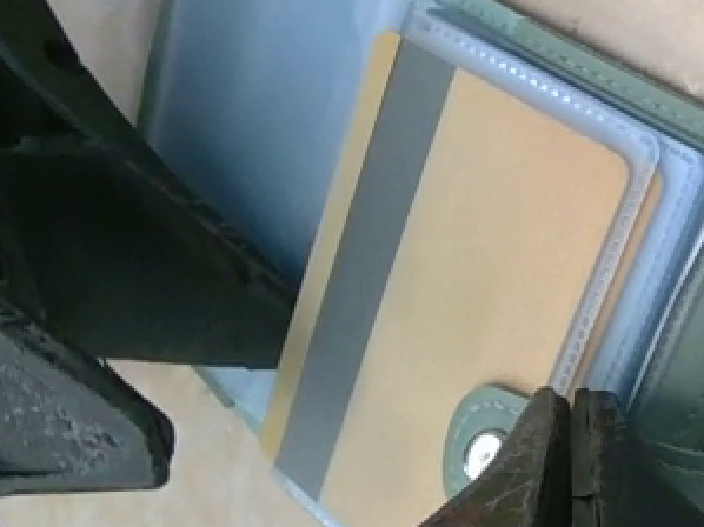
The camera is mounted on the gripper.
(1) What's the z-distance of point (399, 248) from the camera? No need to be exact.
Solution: 17cm
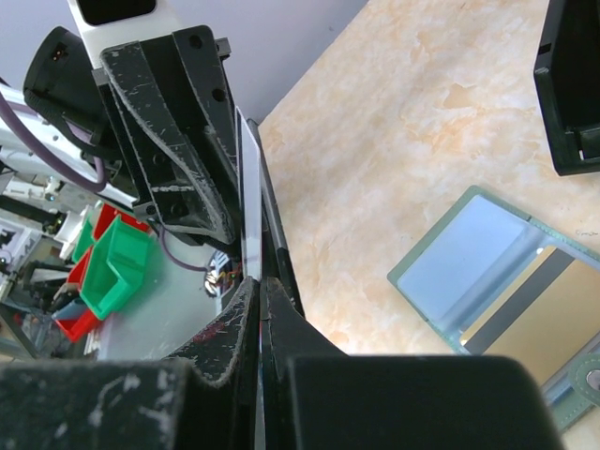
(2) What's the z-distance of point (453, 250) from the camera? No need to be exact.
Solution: 31cm
